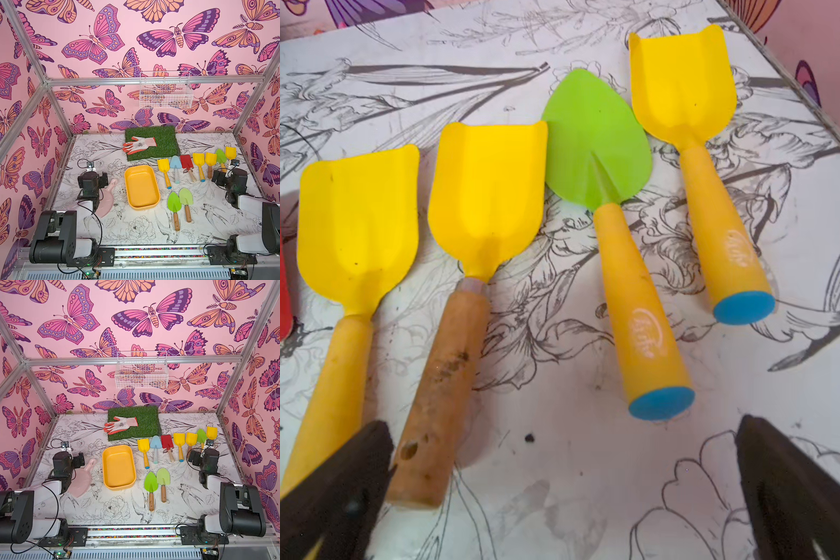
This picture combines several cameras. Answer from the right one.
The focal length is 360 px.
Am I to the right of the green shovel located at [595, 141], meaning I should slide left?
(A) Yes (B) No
(B)

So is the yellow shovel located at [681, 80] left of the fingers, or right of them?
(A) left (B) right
(B)

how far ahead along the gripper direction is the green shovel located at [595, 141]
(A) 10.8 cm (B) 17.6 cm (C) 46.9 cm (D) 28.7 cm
(B)

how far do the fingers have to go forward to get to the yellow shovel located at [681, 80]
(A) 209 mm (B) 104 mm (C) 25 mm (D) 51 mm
(A)

